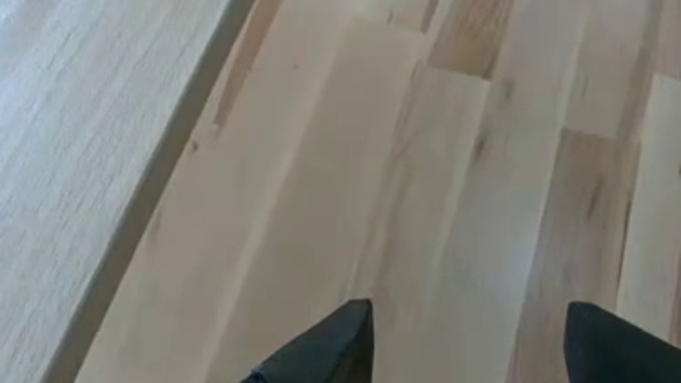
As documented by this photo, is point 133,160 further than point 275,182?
No

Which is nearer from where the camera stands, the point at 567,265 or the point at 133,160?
the point at 133,160

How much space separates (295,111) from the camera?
0.335 metres

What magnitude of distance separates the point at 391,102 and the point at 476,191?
0.231ft

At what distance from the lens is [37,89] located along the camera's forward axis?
0.175 meters

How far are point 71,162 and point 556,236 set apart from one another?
0.219 metres

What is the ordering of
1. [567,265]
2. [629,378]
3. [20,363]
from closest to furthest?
1. [629,378]
2. [20,363]
3. [567,265]

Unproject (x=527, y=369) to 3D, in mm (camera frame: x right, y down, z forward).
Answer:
(88, 84, 264)

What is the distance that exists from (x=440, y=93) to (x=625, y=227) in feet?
0.406

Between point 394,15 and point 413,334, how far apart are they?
0.189 metres

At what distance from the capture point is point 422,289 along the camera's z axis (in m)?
0.286

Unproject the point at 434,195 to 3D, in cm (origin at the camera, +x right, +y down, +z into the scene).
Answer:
(5.0, 0.2, 30.5)

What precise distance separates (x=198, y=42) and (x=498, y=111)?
19.2 centimetres

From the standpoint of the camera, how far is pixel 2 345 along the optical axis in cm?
14.7

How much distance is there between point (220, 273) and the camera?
303 mm

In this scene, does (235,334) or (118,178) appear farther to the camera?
(235,334)

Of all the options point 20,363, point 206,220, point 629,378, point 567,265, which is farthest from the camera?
point 206,220

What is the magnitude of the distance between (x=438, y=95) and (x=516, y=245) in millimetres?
96

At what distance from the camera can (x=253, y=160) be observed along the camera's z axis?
0.326 m

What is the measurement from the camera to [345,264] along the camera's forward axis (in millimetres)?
297

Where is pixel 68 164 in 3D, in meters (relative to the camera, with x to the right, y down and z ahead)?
(-0.070, -0.007, 0.164)

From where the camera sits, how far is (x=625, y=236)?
28.2cm

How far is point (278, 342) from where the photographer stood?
0.286 meters
